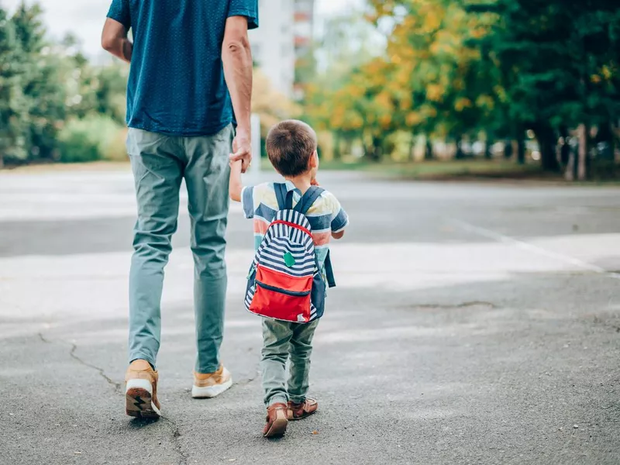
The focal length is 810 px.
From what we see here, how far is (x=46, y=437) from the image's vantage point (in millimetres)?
3154

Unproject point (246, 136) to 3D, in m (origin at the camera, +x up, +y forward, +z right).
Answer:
(0.42, 3.52, -0.28)

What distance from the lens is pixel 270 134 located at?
3.30m

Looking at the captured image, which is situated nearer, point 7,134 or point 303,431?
point 303,431

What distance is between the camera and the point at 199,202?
3.64 metres

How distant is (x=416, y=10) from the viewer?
96.3 ft

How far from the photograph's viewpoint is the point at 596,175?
1078 inches

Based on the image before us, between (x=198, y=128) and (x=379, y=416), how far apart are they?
1473 millimetres

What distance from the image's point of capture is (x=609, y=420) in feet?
10.8

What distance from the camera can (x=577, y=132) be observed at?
28.0 metres

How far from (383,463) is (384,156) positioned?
212 ft

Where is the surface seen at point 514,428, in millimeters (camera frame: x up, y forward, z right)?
(-786, 3246, 823)

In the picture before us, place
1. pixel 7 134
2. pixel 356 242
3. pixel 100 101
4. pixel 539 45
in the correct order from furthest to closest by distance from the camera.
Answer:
pixel 100 101, pixel 7 134, pixel 539 45, pixel 356 242

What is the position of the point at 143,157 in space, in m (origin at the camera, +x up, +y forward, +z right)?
(0.33, 3.56, -0.73)

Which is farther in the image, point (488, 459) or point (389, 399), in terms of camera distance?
point (389, 399)

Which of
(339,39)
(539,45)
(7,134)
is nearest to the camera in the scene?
(539,45)

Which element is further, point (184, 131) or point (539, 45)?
point (539, 45)

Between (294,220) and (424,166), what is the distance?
136 ft

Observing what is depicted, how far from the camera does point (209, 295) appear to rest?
12.2ft

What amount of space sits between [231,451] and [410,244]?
22.8 feet

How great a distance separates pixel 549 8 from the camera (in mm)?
24578

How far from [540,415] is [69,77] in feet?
193

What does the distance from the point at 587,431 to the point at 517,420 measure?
0.29 m
